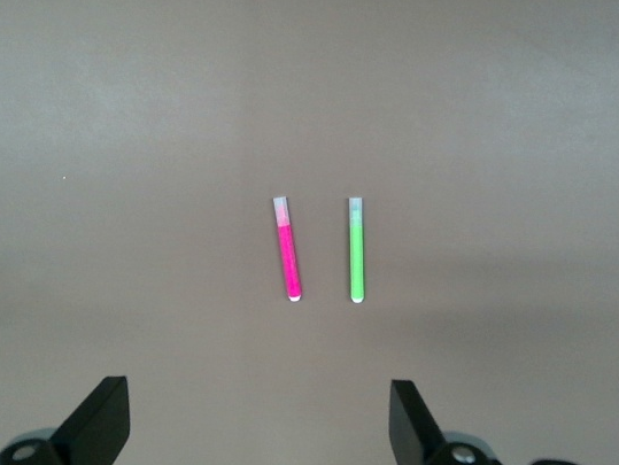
Pixel (484, 176) lies at roughly 55.0 cm from the camera.
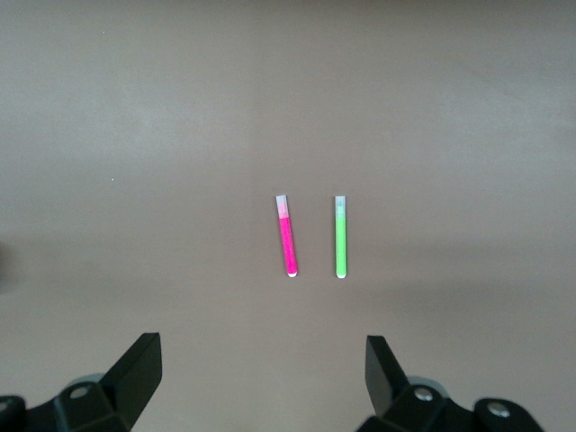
Pixel (39, 208) lies at roughly 56.4 cm from the camera.
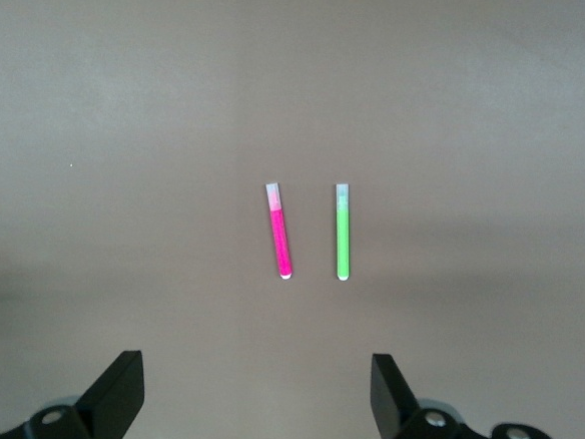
Pixel (339, 125) lies at roughly 50.4 cm from the camera.
